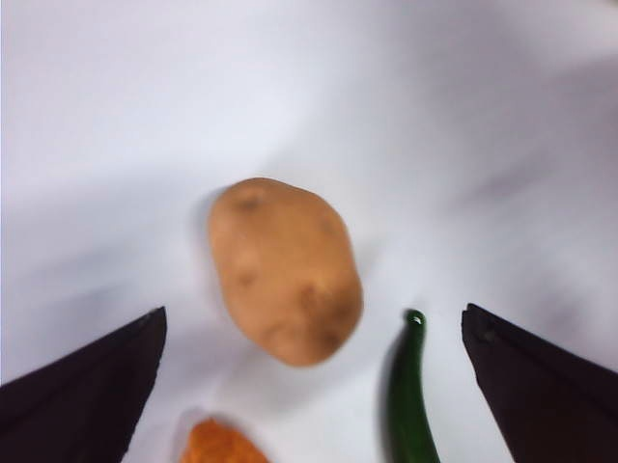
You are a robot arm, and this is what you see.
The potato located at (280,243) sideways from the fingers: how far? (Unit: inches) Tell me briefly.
Estimate: 0.6in left.
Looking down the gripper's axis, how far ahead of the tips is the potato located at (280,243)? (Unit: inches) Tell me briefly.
Still 2.3in.
